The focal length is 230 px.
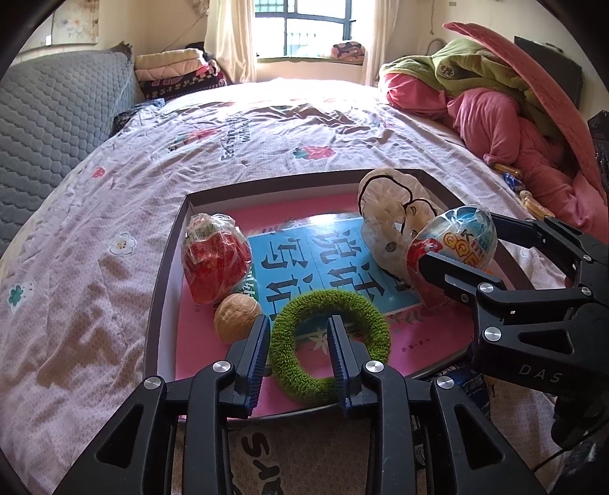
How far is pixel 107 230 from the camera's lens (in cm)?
22.2

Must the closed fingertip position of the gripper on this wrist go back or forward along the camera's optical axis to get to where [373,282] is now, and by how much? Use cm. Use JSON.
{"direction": "forward", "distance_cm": 5.3}

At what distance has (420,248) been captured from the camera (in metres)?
0.14

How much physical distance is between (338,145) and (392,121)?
273mm

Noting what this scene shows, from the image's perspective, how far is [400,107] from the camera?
0.70 metres

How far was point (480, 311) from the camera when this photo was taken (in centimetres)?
7.8

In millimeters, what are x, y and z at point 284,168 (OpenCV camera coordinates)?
(-24, -138, 331)

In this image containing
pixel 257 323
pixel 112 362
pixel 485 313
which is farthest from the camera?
pixel 112 362

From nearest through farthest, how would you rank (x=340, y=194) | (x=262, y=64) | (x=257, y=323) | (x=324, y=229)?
(x=257, y=323) < (x=324, y=229) < (x=340, y=194) < (x=262, y=64)

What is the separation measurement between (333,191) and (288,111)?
41.1cm

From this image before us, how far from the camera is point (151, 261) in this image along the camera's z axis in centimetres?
20.5

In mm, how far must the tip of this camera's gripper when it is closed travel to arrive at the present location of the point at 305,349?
29

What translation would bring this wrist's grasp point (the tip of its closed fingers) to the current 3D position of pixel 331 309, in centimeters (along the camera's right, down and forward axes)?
(2.0, -0.4, 1.9)

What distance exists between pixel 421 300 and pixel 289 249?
0.12m

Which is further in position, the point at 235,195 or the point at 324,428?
the point at 235,195

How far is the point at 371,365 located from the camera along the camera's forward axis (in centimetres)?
7.7

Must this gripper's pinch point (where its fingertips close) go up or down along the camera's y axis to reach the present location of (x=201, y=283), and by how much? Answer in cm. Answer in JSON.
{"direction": "up", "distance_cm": 2.0}

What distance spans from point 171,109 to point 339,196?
884 millimetres

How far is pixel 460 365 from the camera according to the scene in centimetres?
10.0

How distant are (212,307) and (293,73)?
9.349 ft

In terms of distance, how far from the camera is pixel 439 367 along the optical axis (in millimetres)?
105

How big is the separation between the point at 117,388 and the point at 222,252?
14.3 cm

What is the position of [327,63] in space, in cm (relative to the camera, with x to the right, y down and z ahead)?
(30.7, -231.6, 200.9)

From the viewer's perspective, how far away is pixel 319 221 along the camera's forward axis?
240mm

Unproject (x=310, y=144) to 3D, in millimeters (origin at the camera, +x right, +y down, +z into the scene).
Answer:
(18, -211, 389)

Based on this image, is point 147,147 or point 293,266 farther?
point 147,147

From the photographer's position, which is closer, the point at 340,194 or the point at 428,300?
the point at 428,300
